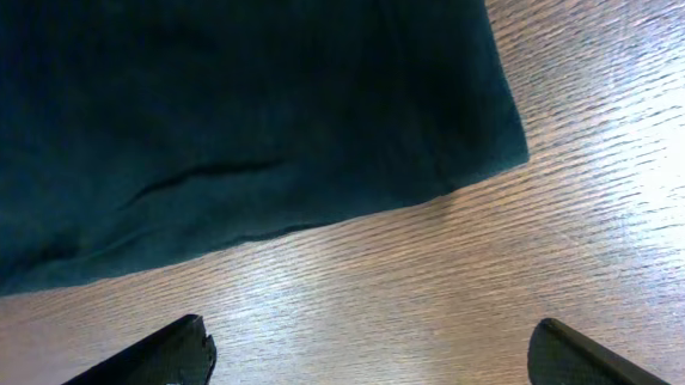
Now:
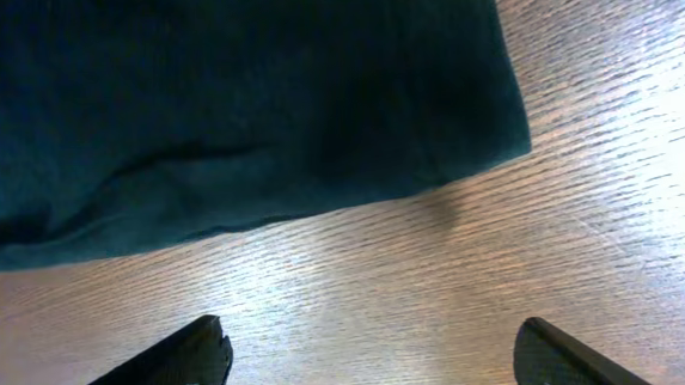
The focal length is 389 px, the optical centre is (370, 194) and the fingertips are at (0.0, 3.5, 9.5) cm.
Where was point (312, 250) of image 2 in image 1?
[318, 258]
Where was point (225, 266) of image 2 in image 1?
[236, 273]
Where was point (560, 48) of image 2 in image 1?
[540, 83]
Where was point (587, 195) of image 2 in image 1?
[567, 211]
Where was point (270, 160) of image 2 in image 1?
[293, 173]
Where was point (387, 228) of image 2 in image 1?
[388, 239]
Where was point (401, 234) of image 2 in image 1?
[400, 245]
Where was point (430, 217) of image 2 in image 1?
[427, 229]
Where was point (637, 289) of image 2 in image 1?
[615, 296]
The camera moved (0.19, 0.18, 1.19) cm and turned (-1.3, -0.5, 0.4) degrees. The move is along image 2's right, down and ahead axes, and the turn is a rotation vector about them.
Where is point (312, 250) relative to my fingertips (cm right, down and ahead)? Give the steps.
Same point in image 1: (318, 258)
Lens distortion: small
Without the rotation = (318, 258) rotated by (1.3, 0.5, -0.4) degrees = (322, 249)
Shift in x = 322 - 312 = 10 px
Pixels from centre = 322 - 370 = -48 px
Depth = (focal length * move right - pixels from centre * move ahead) / shift = (389 * 0.19 - (-48) * 1.19) / 10 = (73.91 - (-57.12)) / 10 = 131.03 / 10 = 13.1 cm
Right of the camera = (x - centre x) * depth / focal length = (312 - 370) * 13.1 / 389 = -2.0 cm
Down from the camera = (y - centre y) * depth / focal length = (250 - 194) * 13.1 / 389 = 1.9 cm
Offset = (right, down, depth) - fingertips = (-2.0, 1.9, 13.1) - (0.0, 3.5, 9.5) = (-2.0, -1.6, 3.6) cm
If I closed now, would that point be between the fingertips? no
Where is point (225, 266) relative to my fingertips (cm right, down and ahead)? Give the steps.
Same point in image 1: (236, 273)
Lens distortion: small
Without the rotation = (236, 273) rotated by (1.3, 0.5, -0.4) degrees = (241, 265)
Shift in x = 241 - 225 = 16 px
Pixels from centre = 241 - 370 = -129 px
Depth = (focal length * move right - pixels from centre * move ahead) / shift = (389 * 0.19 - (-129) * 1.19) / 16 = (73.91 - (-153.51)) / 16 = 227.42 / 16 = 14.2 cm
Right of the camera = (x - centre x) * depth / focal length = (225 - 370) * 14.2 / 389 = -5.3 cm
Down from the camera = (y - centre y) * depth / focal length = (266 - 194) * 14.2 / 389 = 2.6 cm
Offset = (right, down, depth) - fingertips = (-5.3, 2.6, 14.2) - (0.0, 3.5, 9.5) = (-5.3, -0.9, 4.7) cm
If I closed now, would that point be between the fingertips? no
